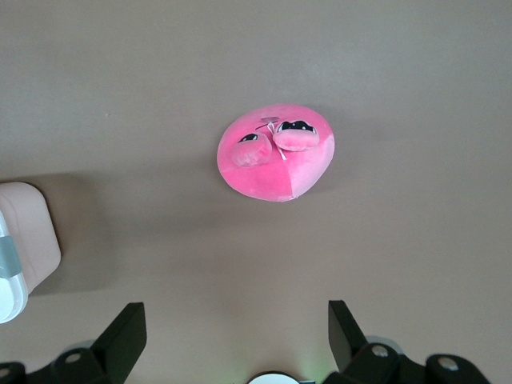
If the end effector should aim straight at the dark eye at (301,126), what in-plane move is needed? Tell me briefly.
Slide 6.9 cm right and 11.8 cm up.
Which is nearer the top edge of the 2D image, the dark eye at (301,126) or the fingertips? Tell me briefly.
The dark eye at (301,126) is closer to the top edge than the fingertips.
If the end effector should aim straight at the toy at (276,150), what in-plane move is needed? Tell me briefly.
Slide 3.7 cm right and 8.8 cm up.
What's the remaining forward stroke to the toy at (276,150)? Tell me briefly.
Roughly 25.4 cm ahead of the tips.
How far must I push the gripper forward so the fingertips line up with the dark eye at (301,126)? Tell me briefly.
The dark eye at (301,126): 25.0 cm.
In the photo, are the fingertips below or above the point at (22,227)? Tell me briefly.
The fingertips appear below the point at (22,227) in the photo.
